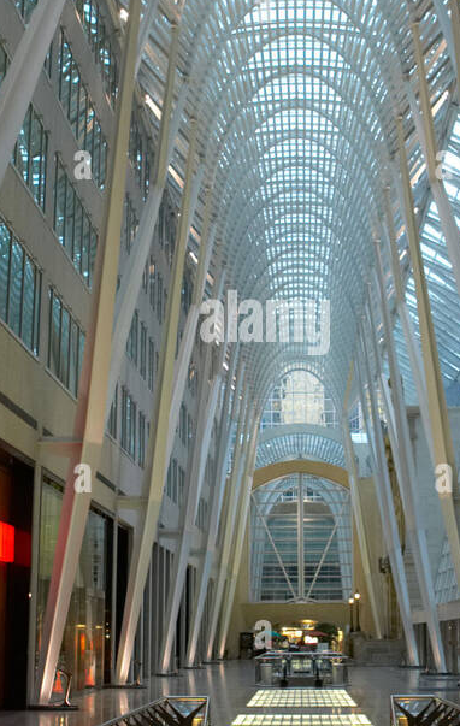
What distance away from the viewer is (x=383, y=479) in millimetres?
52011

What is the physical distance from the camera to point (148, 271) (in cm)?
4730

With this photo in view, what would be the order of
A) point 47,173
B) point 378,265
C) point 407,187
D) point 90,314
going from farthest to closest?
point 378,265
point 407,187
point 47,173
point 90,314

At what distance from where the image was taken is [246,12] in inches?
1838

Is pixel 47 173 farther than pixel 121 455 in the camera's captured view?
No

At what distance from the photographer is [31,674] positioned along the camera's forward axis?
1039 inches

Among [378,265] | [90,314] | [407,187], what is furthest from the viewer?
[378,265]

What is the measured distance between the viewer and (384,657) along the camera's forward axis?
198 feet

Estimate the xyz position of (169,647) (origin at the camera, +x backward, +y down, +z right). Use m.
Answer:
(-42.64, 9.45, -2.02)

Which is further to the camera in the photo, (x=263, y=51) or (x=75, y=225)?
(x=263, y=51)

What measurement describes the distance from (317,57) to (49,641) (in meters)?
36.8

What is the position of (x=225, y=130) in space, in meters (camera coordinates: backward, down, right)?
(-50.11, -9.04, -0.16)

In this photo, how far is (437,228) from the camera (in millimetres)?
61432

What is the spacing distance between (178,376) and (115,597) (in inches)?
276

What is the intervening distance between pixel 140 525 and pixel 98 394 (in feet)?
32.3

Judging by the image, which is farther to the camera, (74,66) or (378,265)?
(378,265)

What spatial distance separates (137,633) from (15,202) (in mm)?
24147

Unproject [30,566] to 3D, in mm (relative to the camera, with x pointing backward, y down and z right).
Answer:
(-27338, 4322, -4225)

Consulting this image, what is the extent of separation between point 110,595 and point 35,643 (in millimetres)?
11129

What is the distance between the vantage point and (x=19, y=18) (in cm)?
2581

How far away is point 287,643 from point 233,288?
2486 centimetres

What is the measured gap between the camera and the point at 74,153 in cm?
3173

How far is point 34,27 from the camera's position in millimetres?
18127
